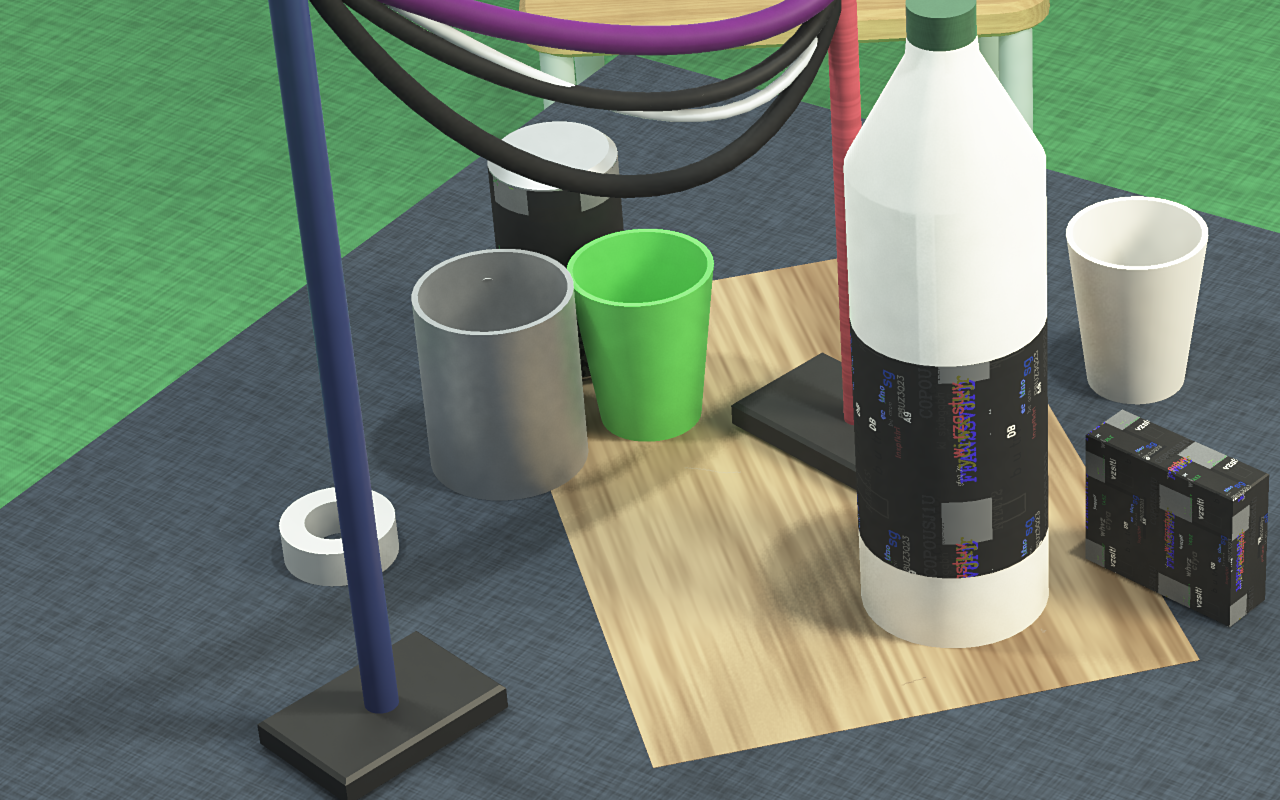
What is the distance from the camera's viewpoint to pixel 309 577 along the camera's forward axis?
5.820 feet

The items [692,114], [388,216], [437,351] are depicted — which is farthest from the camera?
[388,216]

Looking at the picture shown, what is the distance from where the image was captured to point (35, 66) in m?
4.025

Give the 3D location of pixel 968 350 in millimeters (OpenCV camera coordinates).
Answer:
(143, -22, 1610)

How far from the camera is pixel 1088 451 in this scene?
1714mm

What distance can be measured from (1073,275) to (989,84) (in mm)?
278

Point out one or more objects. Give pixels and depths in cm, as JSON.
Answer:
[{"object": "mug", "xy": [501, 373], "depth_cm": 178.1}]

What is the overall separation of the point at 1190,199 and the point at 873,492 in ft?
6.616

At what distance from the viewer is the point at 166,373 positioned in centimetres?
349.0

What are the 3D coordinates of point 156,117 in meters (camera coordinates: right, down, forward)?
(-0.512, -0.299, 3.910)

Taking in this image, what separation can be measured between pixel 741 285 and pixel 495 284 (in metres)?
0.183

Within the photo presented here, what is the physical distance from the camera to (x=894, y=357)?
1.622 meters

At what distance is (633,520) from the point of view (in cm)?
180.1

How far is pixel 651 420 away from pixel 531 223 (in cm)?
11.6

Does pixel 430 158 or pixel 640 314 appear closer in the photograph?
pixel 640 314

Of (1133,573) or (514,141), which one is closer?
(1133,573)

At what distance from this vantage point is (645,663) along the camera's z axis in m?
1.706

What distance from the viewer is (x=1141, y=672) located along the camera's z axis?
66.00 inches
